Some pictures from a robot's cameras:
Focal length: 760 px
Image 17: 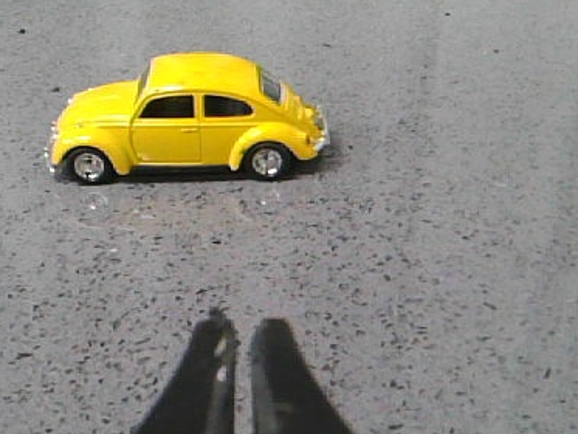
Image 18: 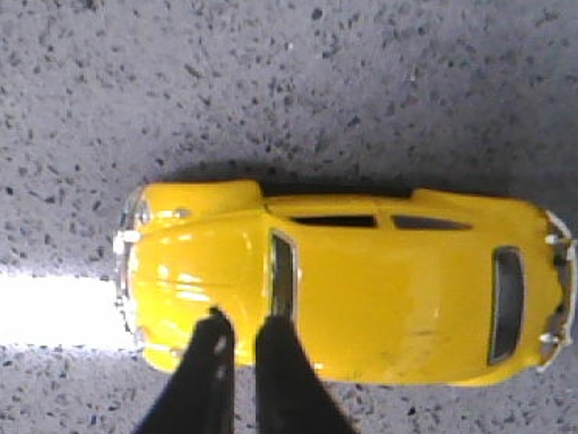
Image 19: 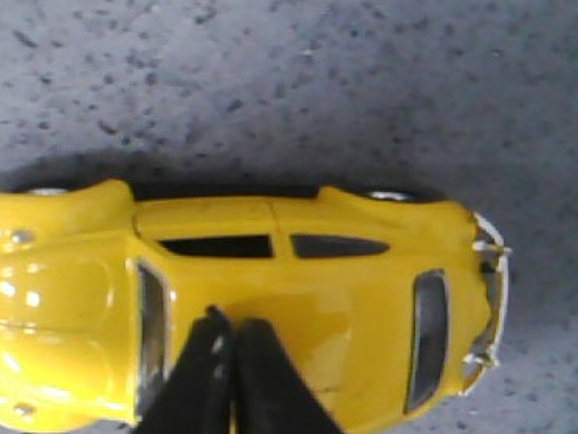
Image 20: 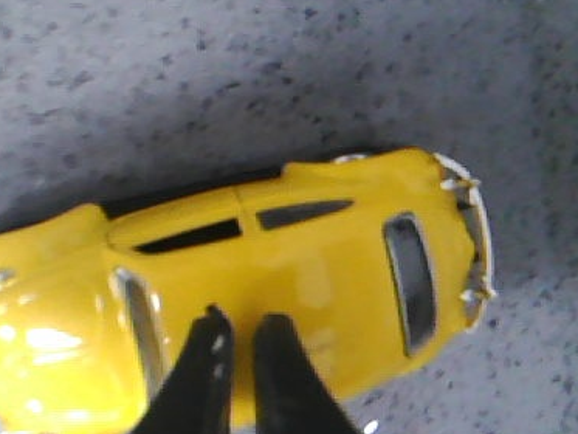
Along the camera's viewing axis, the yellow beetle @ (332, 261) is 5.3 inches out.
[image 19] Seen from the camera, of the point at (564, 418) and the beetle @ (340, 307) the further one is the point at (564, 418).
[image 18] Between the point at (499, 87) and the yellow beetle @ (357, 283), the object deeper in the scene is the point at (499, 87).
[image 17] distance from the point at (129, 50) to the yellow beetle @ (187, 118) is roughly 5.8 inches
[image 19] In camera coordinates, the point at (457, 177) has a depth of 6.7 inches.
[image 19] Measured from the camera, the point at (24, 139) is 6.0 inches away.
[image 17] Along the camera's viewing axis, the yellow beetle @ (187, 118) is 11.0 inches out.
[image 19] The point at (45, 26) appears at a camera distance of 5.8 inches.
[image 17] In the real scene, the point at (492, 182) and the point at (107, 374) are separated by 6.5 inches, point to point.
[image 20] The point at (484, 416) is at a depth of 7.4 inches.
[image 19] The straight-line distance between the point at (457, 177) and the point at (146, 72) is 2.8 inches.
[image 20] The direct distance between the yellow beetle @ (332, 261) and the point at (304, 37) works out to 2.2 inches.
